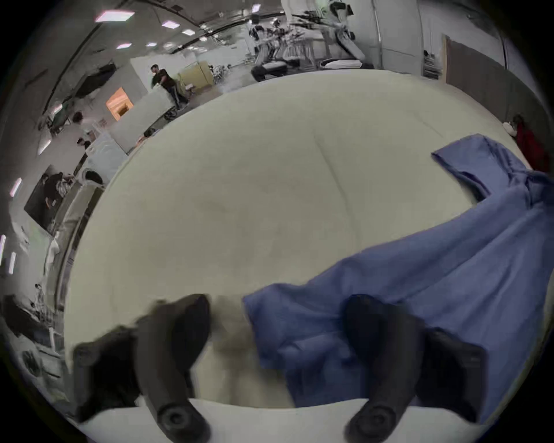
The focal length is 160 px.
The point at (327, 125) vs the point at (216, 113): is the first one nearer the camera?
=> Yes
Could you estimate how far the point at (214, 124) is from the camera?
=> About 32.9cm
Which is the more distant of the point at (205, 130) and the point at (234, 172)?
=> The point at (205, 130)
